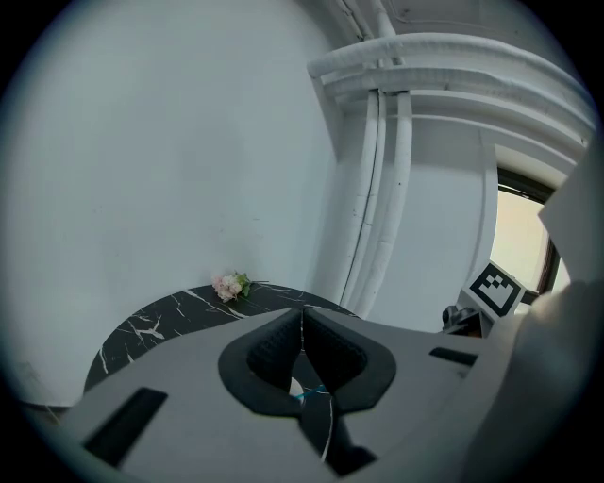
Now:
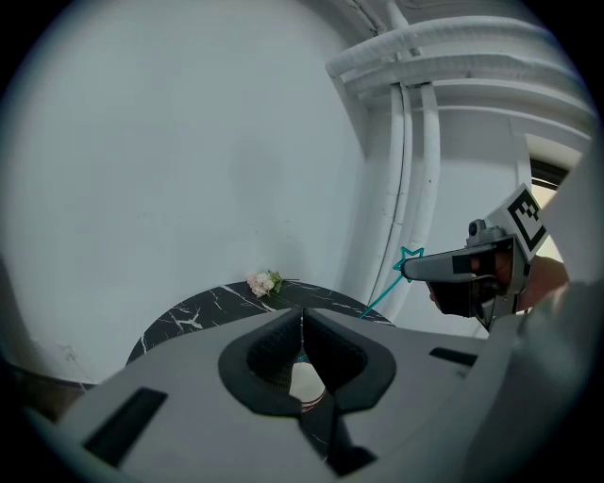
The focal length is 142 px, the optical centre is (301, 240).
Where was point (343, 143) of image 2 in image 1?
[317, 144]
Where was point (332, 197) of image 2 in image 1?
[303, 197]
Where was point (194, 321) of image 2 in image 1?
[155, 330]
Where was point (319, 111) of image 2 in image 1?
[295, 109]
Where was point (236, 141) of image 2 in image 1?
[205, 131]
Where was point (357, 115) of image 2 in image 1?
[332, 117]
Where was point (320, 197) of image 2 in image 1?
[291, 196]
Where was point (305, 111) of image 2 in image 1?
[281, 108]
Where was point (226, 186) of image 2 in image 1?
[191, 179]
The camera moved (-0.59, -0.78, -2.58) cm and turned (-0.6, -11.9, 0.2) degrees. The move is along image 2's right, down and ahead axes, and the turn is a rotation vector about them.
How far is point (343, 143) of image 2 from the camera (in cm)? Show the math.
Match in image 1: (317, 144)
Lens distortion: too large to triangulate
Depth ≈ 83.3 cm
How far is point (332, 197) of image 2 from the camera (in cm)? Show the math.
Match in image 1: (303, 197)
Lens distortion: small
Without the rotation = (303, 197) rotated by (0.6, 11.9, -0.2) degrees = (333, 194)
Shift in y = 194 − 197 = -3 px, too small to triangulate
Depth ≈ 88.1 cm
